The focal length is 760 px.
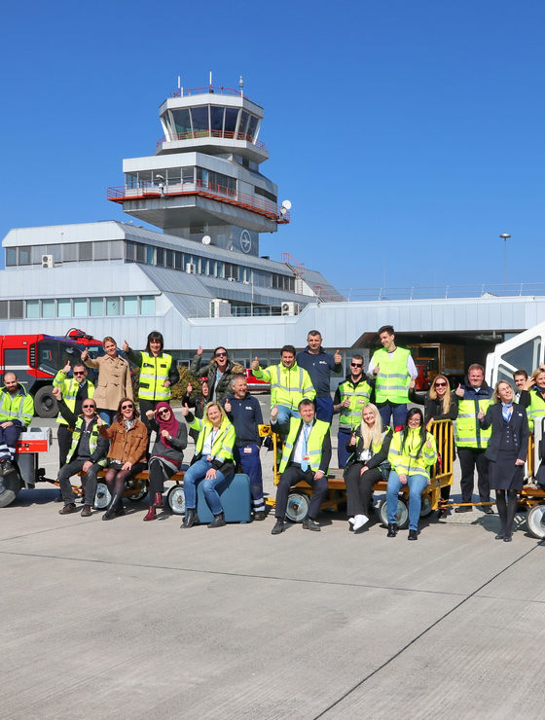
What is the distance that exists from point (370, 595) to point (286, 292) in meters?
61.5

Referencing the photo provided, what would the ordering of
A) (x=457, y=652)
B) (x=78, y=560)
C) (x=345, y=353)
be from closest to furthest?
1. (x=457, y=652)
2. (x=78, y=560)
3. (x=345, y=353)

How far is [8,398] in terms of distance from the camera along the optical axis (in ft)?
36.0

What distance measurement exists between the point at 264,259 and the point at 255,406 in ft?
181

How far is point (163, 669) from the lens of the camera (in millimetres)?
4625

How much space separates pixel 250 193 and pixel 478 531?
54.7m

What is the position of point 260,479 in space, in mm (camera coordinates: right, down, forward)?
(-158, 1548, 9914)

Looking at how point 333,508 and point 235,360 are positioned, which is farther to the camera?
point 235,360

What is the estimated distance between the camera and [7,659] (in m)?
4.82

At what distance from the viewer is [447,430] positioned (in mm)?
9961

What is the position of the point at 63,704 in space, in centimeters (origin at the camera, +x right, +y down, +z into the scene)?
(-113, 186, 412)

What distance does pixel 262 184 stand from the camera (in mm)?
62938

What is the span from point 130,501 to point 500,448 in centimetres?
535

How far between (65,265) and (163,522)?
4339cm

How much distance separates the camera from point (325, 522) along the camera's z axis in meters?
9.52

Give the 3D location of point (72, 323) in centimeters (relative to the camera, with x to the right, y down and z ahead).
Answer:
(-1292, -236, 4934)

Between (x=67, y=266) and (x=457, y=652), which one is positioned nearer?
(x=457, y=652)

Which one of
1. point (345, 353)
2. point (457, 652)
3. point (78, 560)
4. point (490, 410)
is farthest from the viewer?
point (345, 353)

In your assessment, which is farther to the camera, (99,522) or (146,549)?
(99,522)

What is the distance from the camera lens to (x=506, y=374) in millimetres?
13219

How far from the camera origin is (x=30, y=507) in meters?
10.8

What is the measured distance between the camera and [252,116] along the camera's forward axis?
60.5m

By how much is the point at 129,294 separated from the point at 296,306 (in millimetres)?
11257
